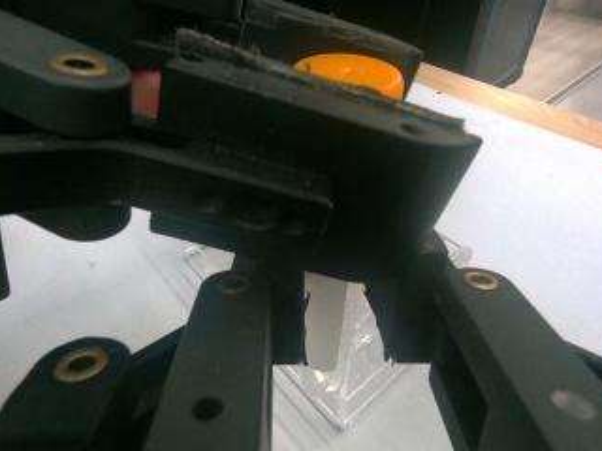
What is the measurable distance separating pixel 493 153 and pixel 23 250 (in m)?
0.386

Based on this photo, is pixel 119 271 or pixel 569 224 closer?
pixel 119 271

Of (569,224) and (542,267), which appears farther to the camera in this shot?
(569,224)

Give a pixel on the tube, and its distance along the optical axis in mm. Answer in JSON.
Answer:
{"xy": [326, 327], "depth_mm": 119}

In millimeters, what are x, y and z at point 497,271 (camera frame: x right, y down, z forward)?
(129, 30, 267)

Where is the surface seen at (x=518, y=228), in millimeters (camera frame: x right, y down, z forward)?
(158, 2, 295)

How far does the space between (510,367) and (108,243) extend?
0.945 ft

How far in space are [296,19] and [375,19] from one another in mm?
1394

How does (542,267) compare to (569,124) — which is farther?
(569,124)

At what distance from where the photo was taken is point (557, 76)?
2.141m

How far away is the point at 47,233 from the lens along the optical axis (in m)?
0.300

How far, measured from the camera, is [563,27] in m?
2.700

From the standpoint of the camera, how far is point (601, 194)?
1.054ft

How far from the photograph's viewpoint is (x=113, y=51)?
3.21 inches

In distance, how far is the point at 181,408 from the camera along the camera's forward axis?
0.178 ft

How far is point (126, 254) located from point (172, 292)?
51mm

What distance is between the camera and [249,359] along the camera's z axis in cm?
6.3

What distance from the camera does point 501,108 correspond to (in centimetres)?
46.8
